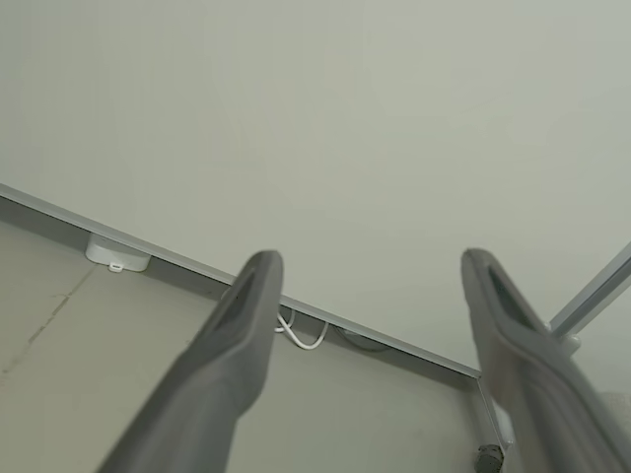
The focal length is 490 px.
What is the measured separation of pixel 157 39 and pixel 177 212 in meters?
0.246

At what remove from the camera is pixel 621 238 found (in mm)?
732

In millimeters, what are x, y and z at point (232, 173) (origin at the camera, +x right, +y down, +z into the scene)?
(-116, -91, 711)

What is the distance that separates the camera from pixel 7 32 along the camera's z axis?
0.625 m

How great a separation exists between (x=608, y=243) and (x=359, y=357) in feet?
1.609

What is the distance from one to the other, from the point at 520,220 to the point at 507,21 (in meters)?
0.303

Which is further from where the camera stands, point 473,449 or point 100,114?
point 473,449

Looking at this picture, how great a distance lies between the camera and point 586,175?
67.6cm

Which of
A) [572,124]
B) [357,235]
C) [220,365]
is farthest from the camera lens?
[357,235]

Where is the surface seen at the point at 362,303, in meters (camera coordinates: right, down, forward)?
(0.083, 0.114, 0.830)

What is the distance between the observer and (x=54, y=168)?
724mm

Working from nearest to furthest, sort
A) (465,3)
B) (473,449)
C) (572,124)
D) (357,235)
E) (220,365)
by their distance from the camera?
(220,365) → (465,3) → (572,124) → (357,235) → (473,449)

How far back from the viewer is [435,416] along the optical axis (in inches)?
34.64

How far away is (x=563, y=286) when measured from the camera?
2.593 ft

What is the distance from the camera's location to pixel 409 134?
0.661 m

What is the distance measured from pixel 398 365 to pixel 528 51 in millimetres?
622

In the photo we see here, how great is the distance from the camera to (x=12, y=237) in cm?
78.1

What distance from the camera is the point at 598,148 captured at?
2.133ft

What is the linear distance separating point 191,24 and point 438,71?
0.312m

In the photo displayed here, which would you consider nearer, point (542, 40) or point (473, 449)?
point (542, 40)

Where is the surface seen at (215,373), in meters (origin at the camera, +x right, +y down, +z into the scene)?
(-0.015, 0.022, 0.079)

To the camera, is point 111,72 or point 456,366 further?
point 456,366

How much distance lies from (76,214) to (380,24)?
0.520 m
